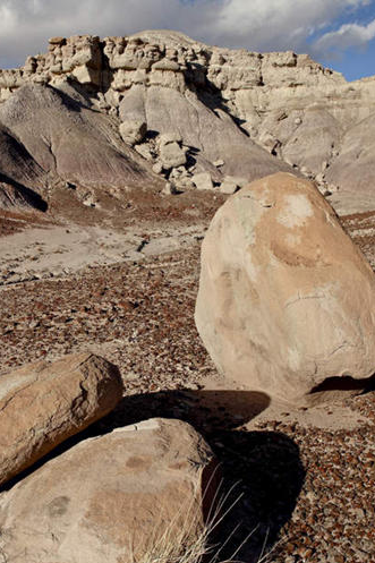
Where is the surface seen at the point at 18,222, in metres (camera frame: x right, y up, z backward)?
(-8.86, 3.10, -25.45)

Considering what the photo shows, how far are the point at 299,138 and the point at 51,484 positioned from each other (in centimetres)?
5442

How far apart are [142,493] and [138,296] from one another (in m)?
7.71

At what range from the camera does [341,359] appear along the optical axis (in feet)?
18.7

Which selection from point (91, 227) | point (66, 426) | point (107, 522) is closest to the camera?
point (107, 522)

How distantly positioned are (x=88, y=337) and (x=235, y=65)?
56005mm

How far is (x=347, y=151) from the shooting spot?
5121cm

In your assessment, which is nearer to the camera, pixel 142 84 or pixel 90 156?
pixel 90 156

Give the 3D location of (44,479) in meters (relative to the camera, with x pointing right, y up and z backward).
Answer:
(-1.19, -1.66, -4.07)

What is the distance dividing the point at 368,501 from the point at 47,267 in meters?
14.9

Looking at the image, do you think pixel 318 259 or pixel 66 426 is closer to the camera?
pixel 66 426

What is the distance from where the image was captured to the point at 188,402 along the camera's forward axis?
265 inches

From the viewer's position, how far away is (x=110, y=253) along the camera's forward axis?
21.0m

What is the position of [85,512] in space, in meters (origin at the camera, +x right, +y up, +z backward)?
(-0.75, -1.70, -3.60)

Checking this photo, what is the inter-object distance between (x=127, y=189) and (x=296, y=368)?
29814mm

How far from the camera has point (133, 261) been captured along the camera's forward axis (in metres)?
18.9

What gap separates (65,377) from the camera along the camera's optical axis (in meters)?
4.88

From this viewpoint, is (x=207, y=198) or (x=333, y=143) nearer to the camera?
(x=207, y=198)

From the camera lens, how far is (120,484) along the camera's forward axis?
380cm

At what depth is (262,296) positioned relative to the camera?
20.5 feet

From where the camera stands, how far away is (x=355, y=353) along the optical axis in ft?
18.5

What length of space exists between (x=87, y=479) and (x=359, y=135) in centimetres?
5449

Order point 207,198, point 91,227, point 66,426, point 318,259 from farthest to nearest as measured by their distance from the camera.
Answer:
1. point 207,198
2. point 91,227
3. point 318,259
4. point 66,426
